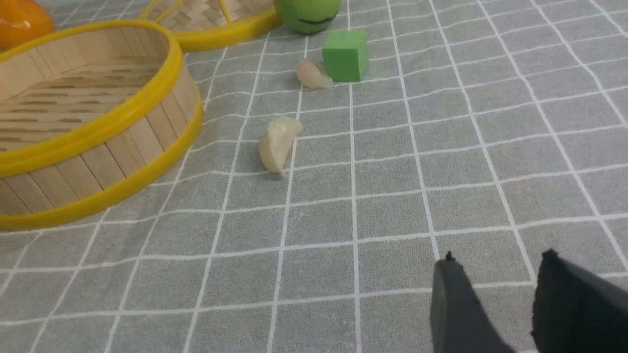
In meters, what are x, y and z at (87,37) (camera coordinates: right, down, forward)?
(-0.243, -0.151, 0.460)

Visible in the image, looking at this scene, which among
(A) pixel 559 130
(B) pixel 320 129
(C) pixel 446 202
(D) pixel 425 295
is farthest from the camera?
(B) pixel 320 129

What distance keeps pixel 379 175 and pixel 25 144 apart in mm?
303

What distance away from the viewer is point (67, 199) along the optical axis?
0.34m

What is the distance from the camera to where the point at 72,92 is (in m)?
0.44

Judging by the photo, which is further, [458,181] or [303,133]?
[303,133]

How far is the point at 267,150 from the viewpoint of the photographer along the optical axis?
350 millimetres

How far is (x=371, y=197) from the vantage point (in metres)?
0.31

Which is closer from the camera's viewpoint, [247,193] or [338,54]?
[247,193]

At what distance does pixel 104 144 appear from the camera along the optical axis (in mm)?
330

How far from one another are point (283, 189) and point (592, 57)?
29.7 centimetres

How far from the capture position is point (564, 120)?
1.113 feet

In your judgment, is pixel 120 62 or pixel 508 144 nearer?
pixel 508 144

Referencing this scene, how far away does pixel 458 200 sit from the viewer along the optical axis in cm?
29.9

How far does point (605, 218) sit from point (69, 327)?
33.3cm

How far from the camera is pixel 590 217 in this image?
10.65 inches

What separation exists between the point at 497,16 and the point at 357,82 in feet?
0.59

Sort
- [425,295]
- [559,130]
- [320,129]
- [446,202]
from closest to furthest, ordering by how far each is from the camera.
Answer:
[425,295] → [446,202] → [559,130] → [320,129]

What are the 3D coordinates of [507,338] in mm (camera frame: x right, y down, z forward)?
(93, 77, 225)

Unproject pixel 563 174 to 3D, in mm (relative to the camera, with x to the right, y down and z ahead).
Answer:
(161, -7, 299)

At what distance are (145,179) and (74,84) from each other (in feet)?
0.53

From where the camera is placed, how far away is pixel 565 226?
0.27 meters

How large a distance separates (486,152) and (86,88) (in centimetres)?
37.5
